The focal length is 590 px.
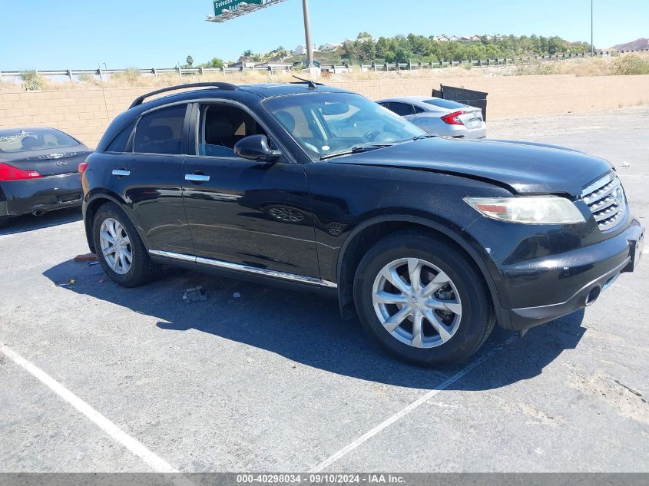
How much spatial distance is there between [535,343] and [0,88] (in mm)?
29841

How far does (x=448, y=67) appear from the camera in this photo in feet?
185

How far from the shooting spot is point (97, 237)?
593 centimetres

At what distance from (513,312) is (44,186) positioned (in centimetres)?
757

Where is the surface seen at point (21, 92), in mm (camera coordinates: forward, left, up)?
(18672, 9662, 4794)

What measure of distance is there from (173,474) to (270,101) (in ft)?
9.30

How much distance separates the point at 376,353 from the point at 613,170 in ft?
6.84

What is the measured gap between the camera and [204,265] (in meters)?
4.89

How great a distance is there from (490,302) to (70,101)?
19620 millimetres

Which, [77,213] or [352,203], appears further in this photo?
[77,213]

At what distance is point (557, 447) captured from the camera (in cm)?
284

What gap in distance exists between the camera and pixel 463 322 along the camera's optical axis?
3467 millimetres

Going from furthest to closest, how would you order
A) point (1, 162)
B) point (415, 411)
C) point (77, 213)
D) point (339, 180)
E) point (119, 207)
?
point (77, 213) → point (1, 162) → point (119, 207) → point (339, 180) → point (415, 411)

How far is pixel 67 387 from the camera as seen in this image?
3840 mm

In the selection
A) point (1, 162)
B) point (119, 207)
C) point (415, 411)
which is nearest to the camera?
point (415, 411)

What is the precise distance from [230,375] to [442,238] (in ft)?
5.35

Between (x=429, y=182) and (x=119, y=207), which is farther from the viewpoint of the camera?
(x=119, y=207)

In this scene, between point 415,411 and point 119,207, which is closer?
point 415,411

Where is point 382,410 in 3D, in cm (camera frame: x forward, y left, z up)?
(329, -33, -94)

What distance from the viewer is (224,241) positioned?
4.63 m

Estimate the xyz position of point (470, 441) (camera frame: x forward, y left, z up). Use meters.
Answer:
(2.94, -0.73, -1.00)

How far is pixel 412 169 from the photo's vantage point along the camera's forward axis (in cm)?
365

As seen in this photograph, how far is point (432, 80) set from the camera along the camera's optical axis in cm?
3183
